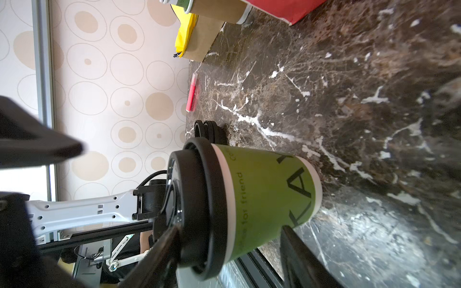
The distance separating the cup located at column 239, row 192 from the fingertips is 0.024 m.
